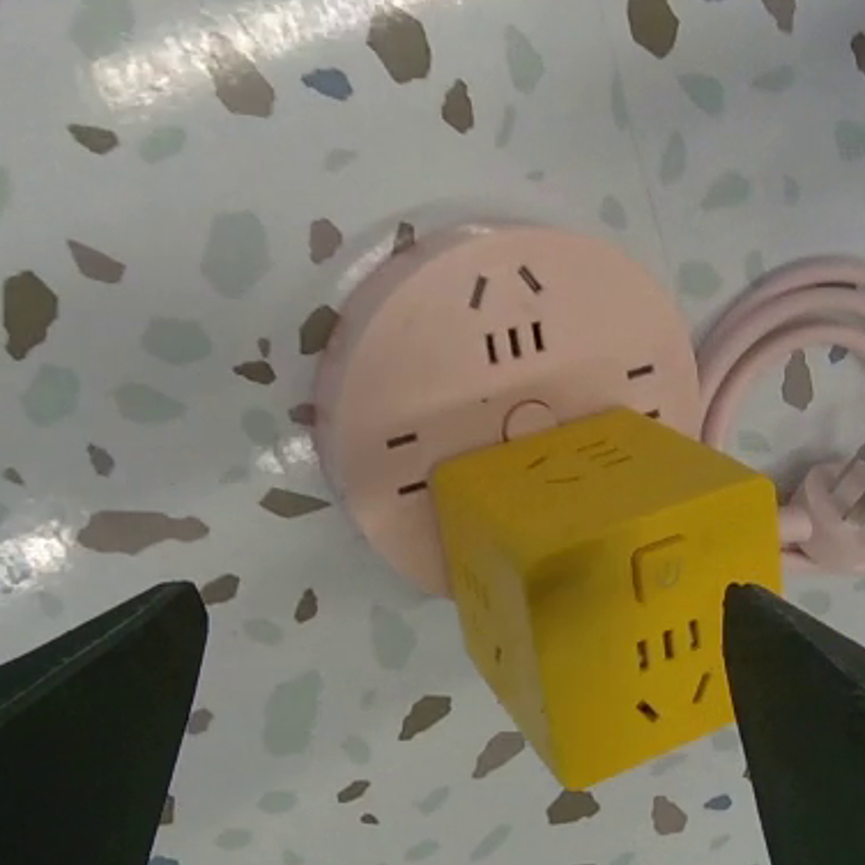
Query: The yellow socket cube sideways from the fingers: how far (mm)?
Result: right by 26 mm
Query: Along the approach direction, how far is the round pink disc located at x=486, y=337 past the fingertips (mm)?
Result: 87 mm
Query: How far is the yellow socket cube in front of your fingers, counting only the gripper's forward direction (mm)?
Result: 24 mm
Query: pointing line of jaws within 30 mm of the round pink disc located at x=486, y=337
Yes or no?
Result: yes
